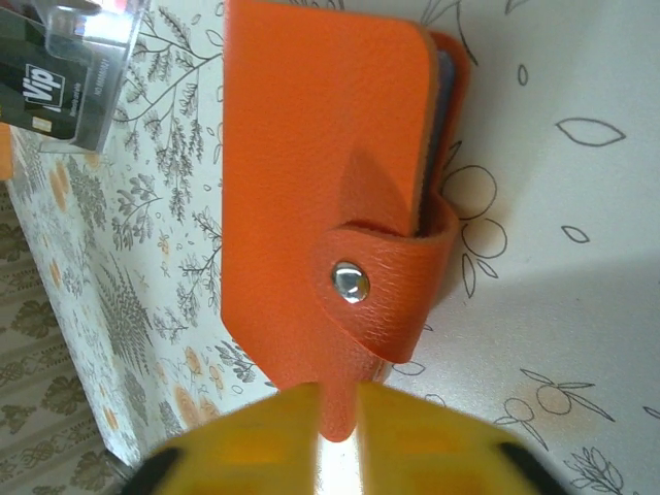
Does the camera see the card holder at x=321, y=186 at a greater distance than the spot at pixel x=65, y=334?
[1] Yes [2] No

2

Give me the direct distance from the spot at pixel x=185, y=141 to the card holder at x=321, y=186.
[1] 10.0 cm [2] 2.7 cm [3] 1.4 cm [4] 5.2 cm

1

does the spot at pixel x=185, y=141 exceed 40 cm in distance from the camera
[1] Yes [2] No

2

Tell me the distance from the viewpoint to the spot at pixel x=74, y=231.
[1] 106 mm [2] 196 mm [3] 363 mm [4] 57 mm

3

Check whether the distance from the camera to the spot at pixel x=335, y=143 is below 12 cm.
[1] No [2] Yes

2

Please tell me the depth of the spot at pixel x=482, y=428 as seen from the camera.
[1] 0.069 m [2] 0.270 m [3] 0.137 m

1

